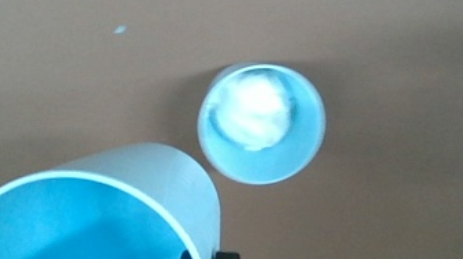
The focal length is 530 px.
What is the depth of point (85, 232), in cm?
20.5
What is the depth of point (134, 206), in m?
0.23
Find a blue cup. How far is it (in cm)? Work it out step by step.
Position in the image: (261, 122)
Edges: (261, 64), (261, 183)
Apparent size = 183 - 64 = 119 px
Physical size ≈ 8.4 cm
Depth = focal length × physical size / apparent size = 530 × 8.4 / 119 = 37.4 cm
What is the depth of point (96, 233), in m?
0.21
